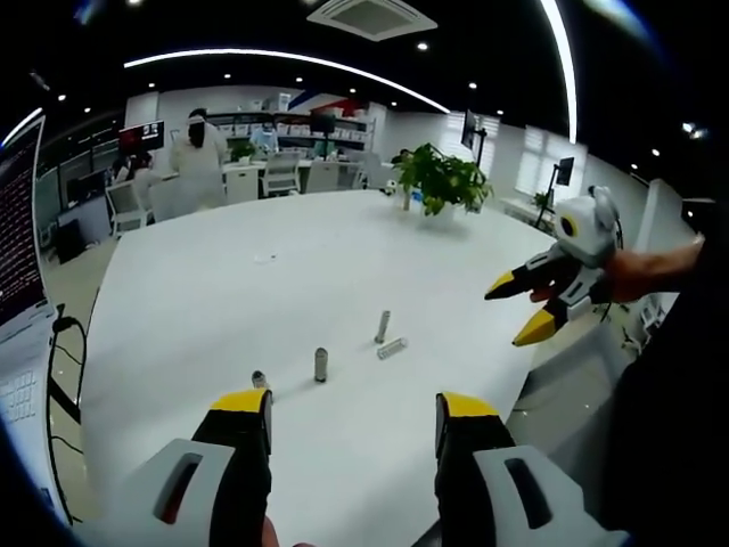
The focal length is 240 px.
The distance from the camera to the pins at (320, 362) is 28.2 centimetres.
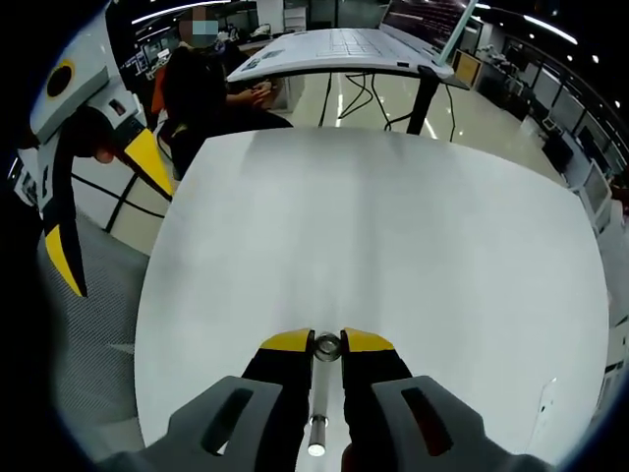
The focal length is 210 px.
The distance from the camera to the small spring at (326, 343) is 11.3 centimetres.
